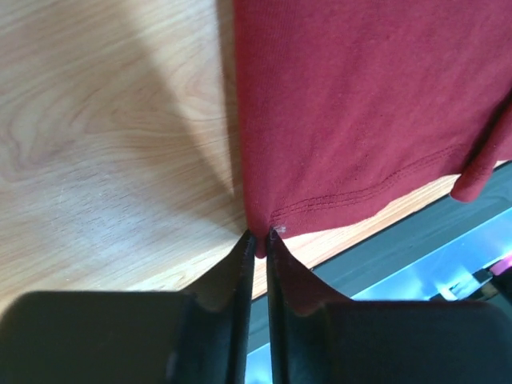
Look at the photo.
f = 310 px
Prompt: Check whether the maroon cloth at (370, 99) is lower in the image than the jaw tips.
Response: No

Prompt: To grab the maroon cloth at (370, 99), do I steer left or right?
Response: Right

